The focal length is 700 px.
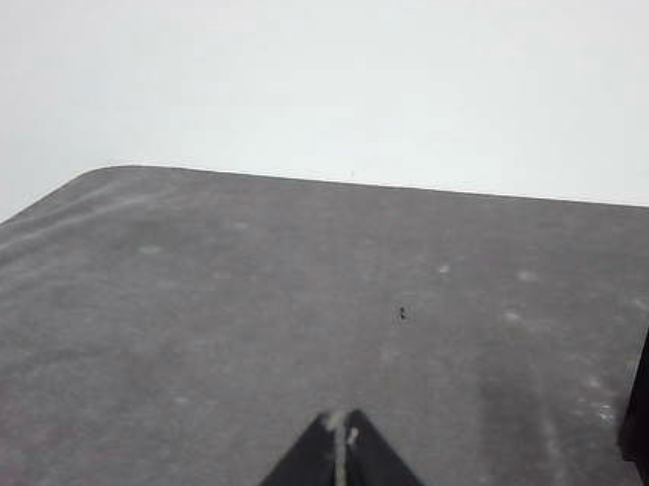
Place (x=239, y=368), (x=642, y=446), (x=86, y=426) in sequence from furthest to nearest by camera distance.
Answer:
(x=239, y=368) > (x=86, y=426) > (x=642, y=446)

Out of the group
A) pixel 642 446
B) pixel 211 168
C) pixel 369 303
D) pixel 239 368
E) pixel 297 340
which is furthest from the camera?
pixel 211 168

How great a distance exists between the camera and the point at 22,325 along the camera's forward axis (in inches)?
17.90

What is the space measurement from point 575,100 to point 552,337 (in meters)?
0.318

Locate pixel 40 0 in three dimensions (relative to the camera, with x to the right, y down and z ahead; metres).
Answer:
(-0.284, -0.243, 0.720)

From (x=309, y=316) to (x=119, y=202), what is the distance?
0.293 metres

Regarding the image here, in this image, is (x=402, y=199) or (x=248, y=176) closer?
(x=402, y=199)

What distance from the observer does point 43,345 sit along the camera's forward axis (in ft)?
1.421

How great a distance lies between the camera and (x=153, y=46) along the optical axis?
72.2cm

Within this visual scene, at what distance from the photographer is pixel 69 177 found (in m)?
0.785

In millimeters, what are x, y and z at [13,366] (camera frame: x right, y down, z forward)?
(-181, 72, 410)

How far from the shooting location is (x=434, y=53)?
68.9cm

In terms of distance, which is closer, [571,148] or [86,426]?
[86,426]

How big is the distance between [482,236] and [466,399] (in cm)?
26.1

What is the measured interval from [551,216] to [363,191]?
19.2 centimetres

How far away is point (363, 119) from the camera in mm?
721

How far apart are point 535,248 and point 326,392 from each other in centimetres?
29.0

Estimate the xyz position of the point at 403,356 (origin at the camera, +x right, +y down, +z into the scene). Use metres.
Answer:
(0.050, 0.071, 0.434)

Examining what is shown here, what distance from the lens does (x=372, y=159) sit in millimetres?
734

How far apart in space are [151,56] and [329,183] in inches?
8.80

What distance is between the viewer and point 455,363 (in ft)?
1.400

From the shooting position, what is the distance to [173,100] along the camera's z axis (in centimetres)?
73.9

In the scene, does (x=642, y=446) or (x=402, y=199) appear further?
(x=402, y=199)
